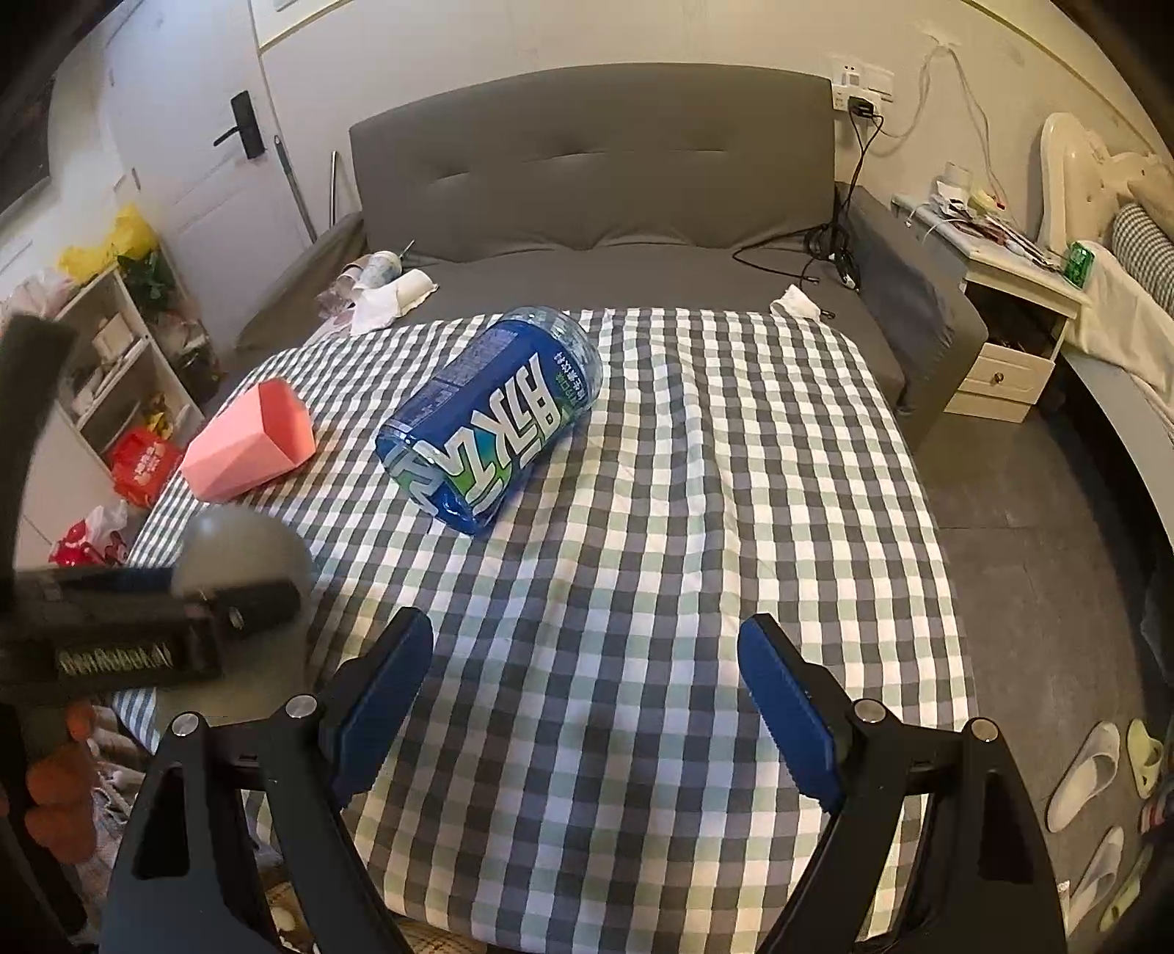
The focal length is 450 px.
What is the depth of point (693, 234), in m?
0.868
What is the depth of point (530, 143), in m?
0.774
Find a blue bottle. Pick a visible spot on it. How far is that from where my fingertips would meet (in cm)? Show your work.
Where the fingertips would meet: pixel (589, 618), depth ≈ 12.9 cm
Blue bottle: pixel (492, 419), depth ≈ 18.7 cm
Ahead = object depth − fingertip depth = 18.7 − 12.9 = 5.8 cm
Right of the fingertips ≈ -4.0 cm
Down from the fingertips ≈ -6.8 cm
Total distance = √(ahead² + right² + down²) = √(5.8² + (-4.0)² + (-6.8)²) = 9.8 cm
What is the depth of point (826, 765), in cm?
6.0
